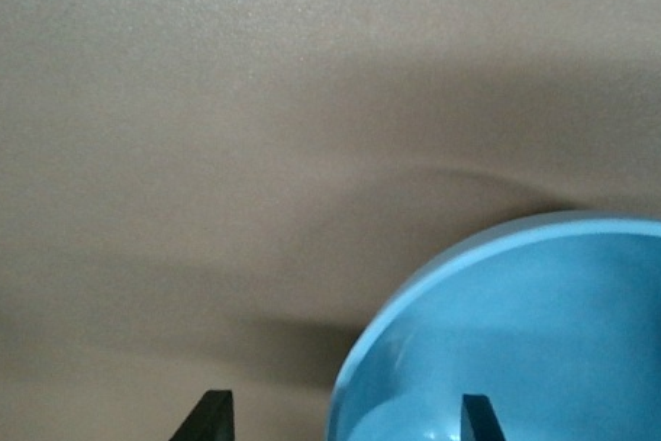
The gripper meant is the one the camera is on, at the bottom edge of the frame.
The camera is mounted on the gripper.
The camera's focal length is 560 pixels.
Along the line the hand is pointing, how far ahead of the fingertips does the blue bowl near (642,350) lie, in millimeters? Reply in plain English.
Along where the gripper points, the separation between its tips and the blue bowl near (642,350) is 25 millimeters.
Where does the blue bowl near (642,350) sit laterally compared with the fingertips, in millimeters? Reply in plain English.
With respect to the gripper tips, the lateral displacement of the blue bowl near (642,350) is 98 millimeters right.
